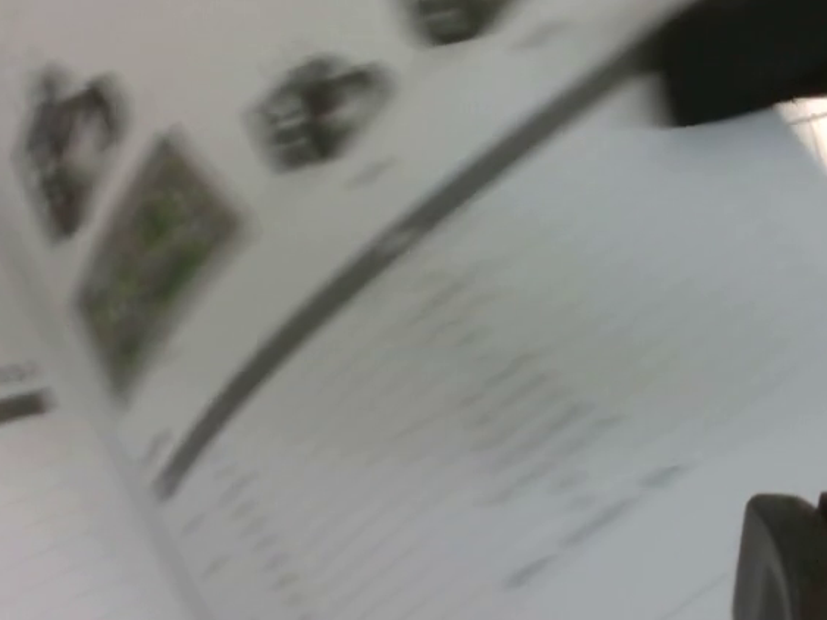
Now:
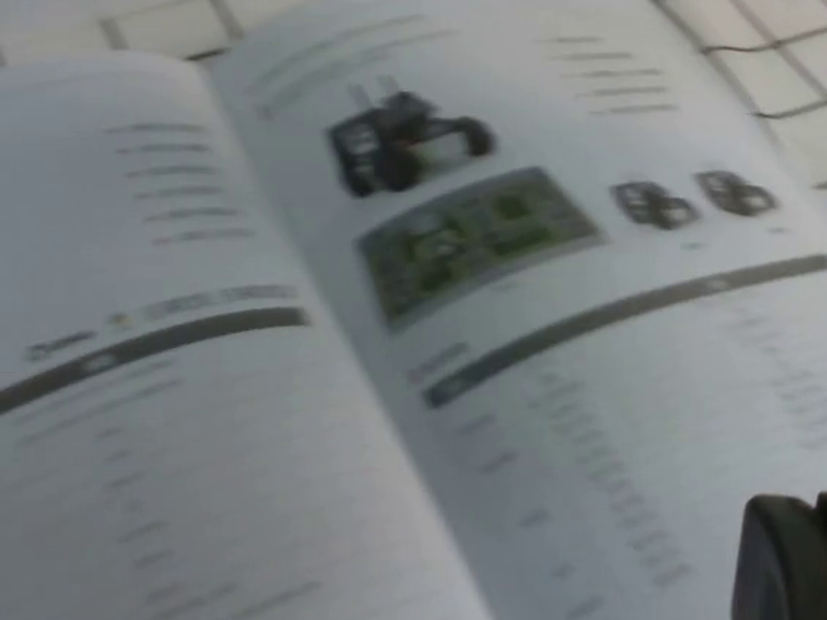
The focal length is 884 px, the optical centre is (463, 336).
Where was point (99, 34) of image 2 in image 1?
out of view
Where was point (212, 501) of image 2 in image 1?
out of view
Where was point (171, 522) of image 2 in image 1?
out of view
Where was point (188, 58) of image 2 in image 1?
out of view
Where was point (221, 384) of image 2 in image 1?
out of view
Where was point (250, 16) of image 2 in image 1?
out of view
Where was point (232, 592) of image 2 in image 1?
out of view
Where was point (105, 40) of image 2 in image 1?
out of view
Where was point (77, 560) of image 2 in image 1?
out of view
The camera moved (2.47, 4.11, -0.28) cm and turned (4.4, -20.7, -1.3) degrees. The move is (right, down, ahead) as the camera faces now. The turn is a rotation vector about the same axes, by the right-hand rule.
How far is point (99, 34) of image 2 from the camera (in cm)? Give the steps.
In image 1: out of view, so can't triangulate
Estimated depth ≈ 40.6 cm
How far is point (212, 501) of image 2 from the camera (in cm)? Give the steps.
In image 1: out of view, so can't triangulate
Estimated depth ≈ 26.7 cm
